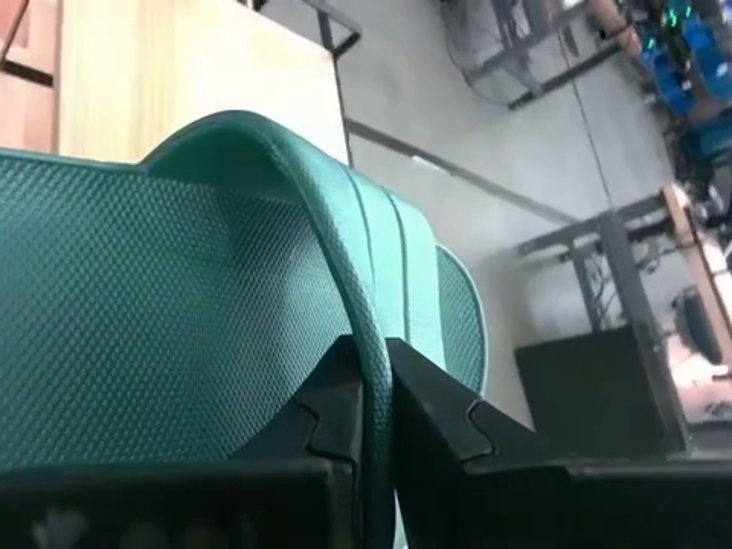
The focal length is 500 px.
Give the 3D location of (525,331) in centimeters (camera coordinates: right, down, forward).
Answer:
(83.6, 30.2, 268.7)

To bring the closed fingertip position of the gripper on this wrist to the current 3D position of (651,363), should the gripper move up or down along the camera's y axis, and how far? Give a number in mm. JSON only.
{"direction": "down", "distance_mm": 361}

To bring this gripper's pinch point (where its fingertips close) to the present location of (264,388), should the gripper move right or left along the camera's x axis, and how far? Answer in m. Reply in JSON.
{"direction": "left", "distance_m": 0.029}

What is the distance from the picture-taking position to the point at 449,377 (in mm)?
85

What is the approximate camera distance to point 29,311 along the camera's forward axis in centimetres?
9.9

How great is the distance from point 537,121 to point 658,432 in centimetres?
248.1

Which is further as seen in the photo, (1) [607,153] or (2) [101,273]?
(1) [607,153]

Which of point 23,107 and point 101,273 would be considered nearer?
point 101,273

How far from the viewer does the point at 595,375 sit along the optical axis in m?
2.226

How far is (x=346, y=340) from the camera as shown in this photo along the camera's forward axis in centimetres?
10.2

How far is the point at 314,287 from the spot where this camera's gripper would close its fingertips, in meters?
0.035

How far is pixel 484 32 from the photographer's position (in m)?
3.205

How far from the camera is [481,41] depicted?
3.213 meters

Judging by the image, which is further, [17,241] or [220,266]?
[220,266]

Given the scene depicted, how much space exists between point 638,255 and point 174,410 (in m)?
3.029

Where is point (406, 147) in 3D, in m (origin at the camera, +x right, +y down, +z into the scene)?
(0.185, -0.600, 2.354)

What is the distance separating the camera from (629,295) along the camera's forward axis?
2.520 meters

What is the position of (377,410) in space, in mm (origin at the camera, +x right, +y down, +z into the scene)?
(2, 23, 84)

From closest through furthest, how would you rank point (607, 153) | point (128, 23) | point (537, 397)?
1. point (128, 23)
2. point (537, 397)
3. point (607, 153)

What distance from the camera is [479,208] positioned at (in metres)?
2.721

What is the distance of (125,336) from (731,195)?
10.587ft

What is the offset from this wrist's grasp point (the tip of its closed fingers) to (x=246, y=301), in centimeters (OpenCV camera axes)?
(-3.4, -1.1, 1.6)

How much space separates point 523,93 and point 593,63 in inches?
18.11

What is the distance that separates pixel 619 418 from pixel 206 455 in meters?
2.381

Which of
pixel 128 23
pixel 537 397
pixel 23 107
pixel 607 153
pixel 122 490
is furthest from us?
pixel 607 153

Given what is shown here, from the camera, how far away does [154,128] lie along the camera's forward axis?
0.256m

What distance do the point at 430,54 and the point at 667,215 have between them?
1.514 metres
